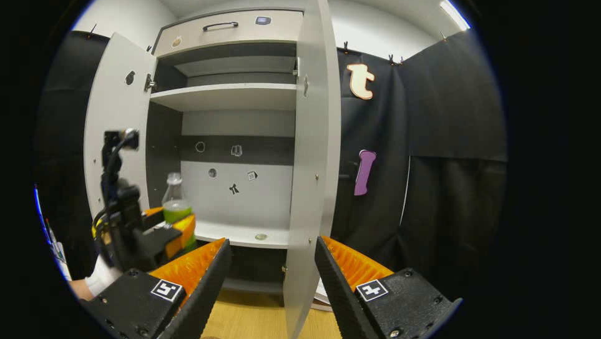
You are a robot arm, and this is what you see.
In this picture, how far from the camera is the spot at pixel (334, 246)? 131 millimeters.
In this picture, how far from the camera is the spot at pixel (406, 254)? 978 millimeters.
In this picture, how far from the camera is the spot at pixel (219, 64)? 541 millimeters.
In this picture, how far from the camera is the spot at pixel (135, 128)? 370 millimeters.
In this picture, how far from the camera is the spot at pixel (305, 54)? 318 millimeters.
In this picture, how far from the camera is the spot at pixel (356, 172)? 1033 millimeters.
